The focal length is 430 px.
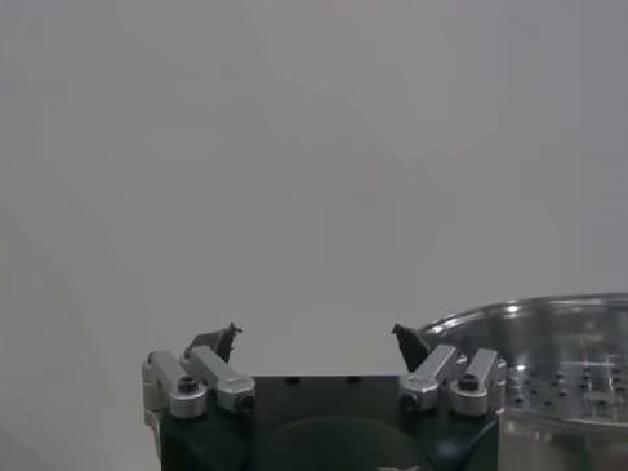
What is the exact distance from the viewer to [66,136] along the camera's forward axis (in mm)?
585

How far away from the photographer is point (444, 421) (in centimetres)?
15.0

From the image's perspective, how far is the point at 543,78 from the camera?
0.64 meters

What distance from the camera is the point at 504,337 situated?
1.493ft

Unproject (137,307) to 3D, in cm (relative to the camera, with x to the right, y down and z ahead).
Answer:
(-26.3, 10.7, 61.6)

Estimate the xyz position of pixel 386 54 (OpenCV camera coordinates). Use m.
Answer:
(0.104, -0.263, 0.623)

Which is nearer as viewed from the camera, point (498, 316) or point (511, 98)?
point (498, 316)

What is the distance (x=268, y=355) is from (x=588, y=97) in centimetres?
61.7

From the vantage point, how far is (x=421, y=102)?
634mm

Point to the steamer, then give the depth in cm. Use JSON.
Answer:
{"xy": [582, 365], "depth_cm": 43.6}

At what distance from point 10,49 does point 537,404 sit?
30.31 inches

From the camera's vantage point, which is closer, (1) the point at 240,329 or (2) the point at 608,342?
(2) the point at 608,342

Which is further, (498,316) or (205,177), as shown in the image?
(205,177)

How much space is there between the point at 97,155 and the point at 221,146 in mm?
178

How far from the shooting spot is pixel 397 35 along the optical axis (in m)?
0.62

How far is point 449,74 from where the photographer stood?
63.3cm

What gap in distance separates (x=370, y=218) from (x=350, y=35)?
267 millimetres

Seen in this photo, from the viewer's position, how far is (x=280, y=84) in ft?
2.01
